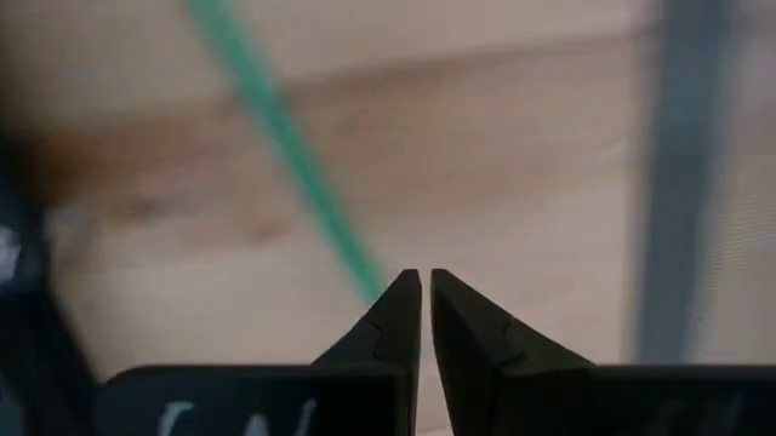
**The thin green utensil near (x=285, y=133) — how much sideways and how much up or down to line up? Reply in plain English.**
The alignment correction needed for the thin green utensil near (x=285, y=133) in the end effector's frame is 0.042 m left and 0.040 m up.

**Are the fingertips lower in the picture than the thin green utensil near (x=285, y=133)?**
Yes.

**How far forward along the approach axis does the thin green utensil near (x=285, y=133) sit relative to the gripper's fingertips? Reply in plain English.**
Measured along the approach axis, the fingertips are short of the thin green utensil near (x=285, y=133) by 0.022 m.

